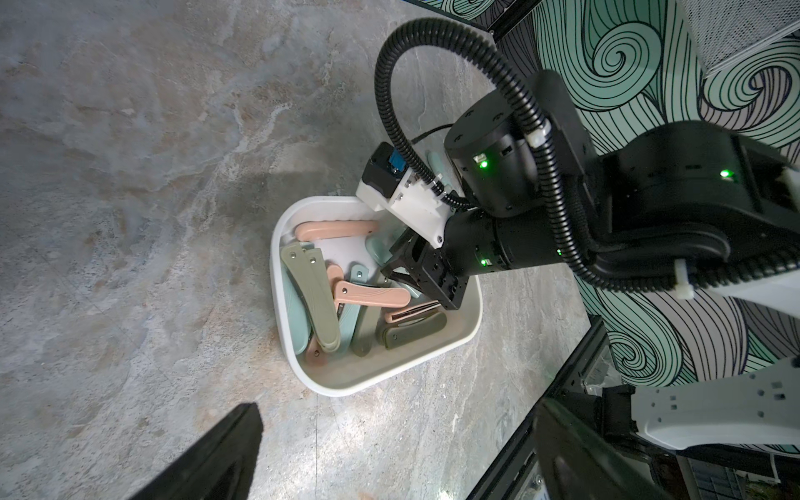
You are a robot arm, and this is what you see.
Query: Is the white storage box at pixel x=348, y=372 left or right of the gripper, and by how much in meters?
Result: left by 0.045 meters
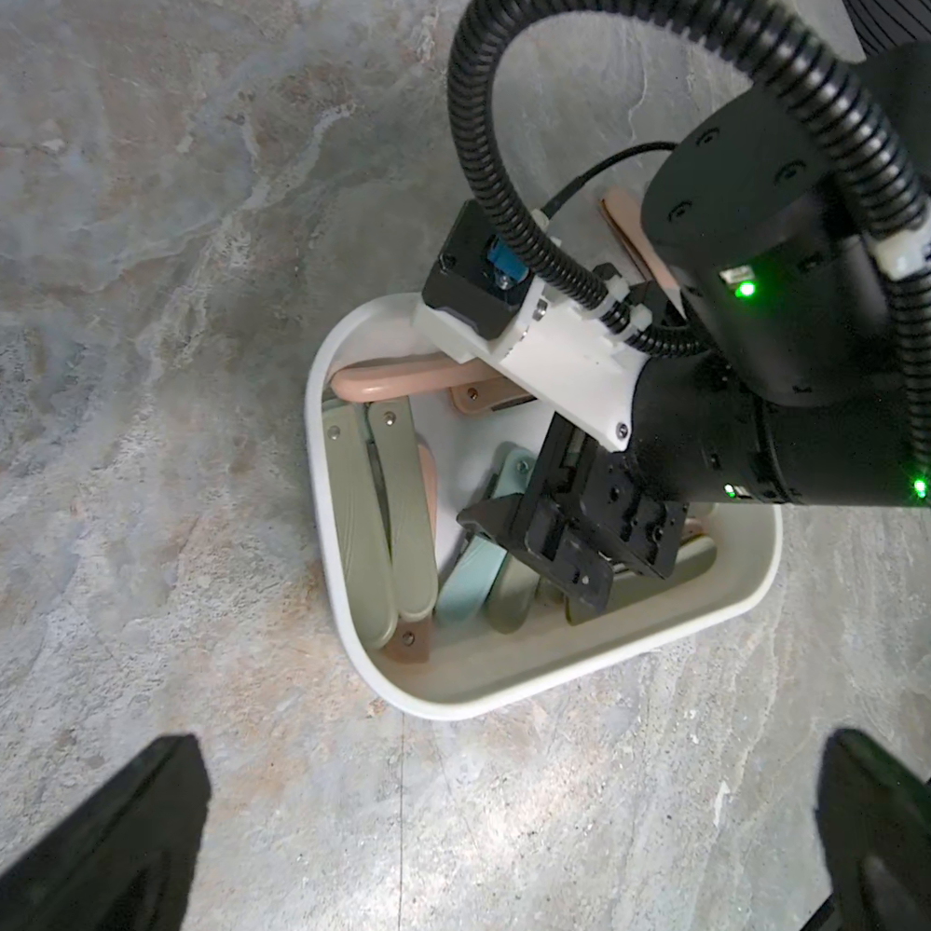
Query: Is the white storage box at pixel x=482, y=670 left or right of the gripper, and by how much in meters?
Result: left by 0.010 meters
